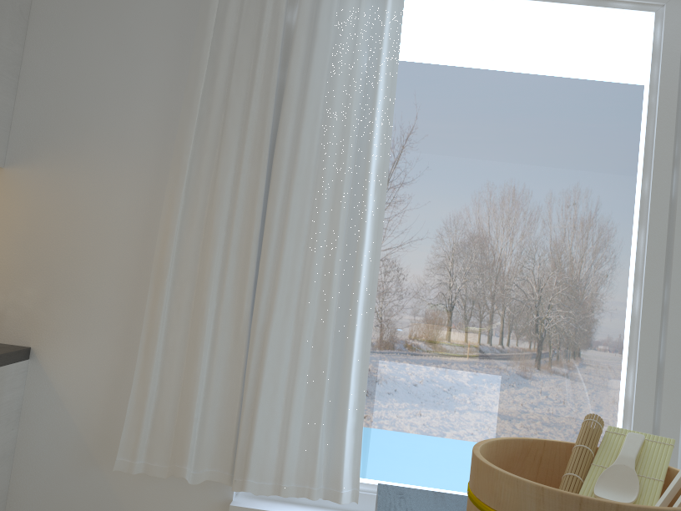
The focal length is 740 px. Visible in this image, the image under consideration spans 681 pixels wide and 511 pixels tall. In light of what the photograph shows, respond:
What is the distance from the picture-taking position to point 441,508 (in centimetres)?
137

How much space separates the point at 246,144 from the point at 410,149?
0.58 meters

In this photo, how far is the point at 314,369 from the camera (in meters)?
2.41

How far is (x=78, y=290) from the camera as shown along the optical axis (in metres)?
2.56

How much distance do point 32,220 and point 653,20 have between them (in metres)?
2.30

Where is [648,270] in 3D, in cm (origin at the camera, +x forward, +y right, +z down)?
(252, 105, 5)

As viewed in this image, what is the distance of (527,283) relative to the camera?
101 inches

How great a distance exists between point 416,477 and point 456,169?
106 centimetres

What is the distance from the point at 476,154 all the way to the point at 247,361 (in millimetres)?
1058

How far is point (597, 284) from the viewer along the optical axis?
2559 mm

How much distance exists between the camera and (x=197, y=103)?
2475mm

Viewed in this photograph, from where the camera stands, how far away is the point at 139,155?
8.40ft

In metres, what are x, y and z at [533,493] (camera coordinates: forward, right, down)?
(1.08, 0.27, 0.33)

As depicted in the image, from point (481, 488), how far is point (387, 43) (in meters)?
1.70

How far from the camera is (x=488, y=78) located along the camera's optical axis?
259cm

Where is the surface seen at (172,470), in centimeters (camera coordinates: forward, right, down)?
(243, -54, 68)

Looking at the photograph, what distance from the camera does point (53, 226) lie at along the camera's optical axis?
2.57m

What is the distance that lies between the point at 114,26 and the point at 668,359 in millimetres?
2228
